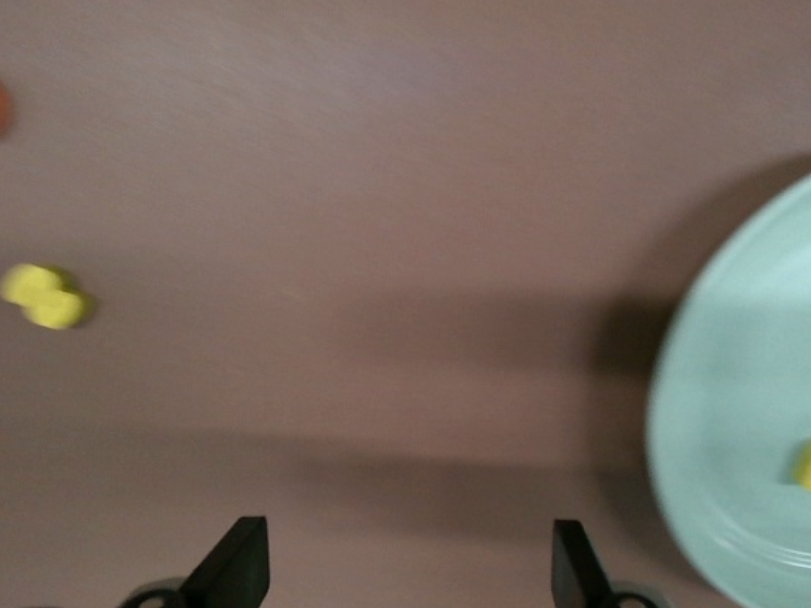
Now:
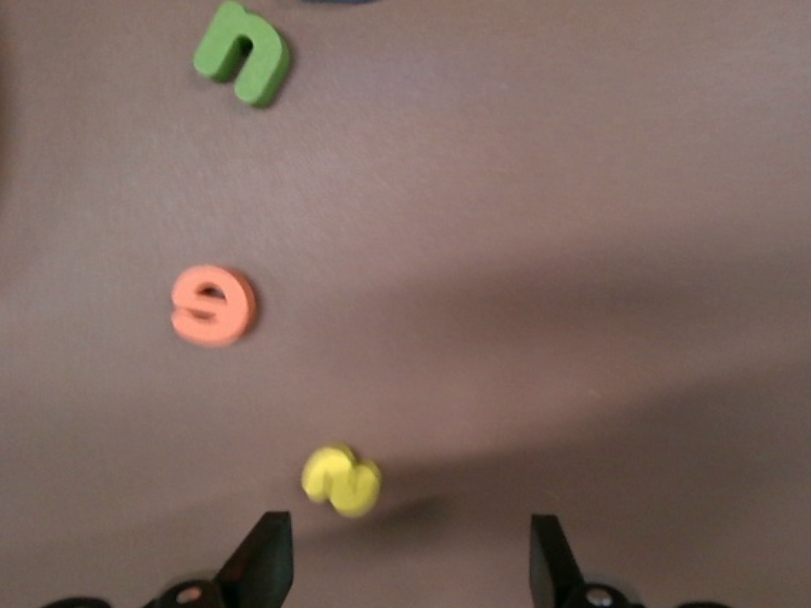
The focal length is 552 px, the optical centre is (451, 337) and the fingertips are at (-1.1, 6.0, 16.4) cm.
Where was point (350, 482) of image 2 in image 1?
[53, 299]
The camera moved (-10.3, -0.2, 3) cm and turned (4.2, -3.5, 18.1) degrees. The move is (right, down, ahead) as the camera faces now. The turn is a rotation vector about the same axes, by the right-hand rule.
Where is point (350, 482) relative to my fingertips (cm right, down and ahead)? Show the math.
In image 1: (53, 299)
Lens distortion: small
With the camera's turn undone = (53, 299) rotated by (-4.2, 3.5, -18.1) degrees = (113, 456)
Parallax in x = 113 − 350 = -237 px
Pixels from centre = 113 − 451 = -338 px
Depth = (focal length × move right − pixels from centre × move ahead) ÷ parallax = (552 × (-10.3) − (-338) × 3) ÷ (-237) = (-5685.6 − (-1014)) ÷ (-237) = -4671.6 ÷ (-237) = 19.7 cm
Right of the camera = (x − centre x) × depth ÷ focal length = (350 − 451) × 19.7 ÷ 552 = -3.6 cm
Down from the camera = (y − centre y) × depth ÷ focal length = (482 − 337) × 19.7 ÷ 552 = 5.2 cm
From the fingertips = (right, down, depth) − fingertips = (-3.6, 5.2, 19.7) − (-1.1, 6.0, 16.4) = (-2.5, -0.8, 3.3) cm
Between the fingers? no
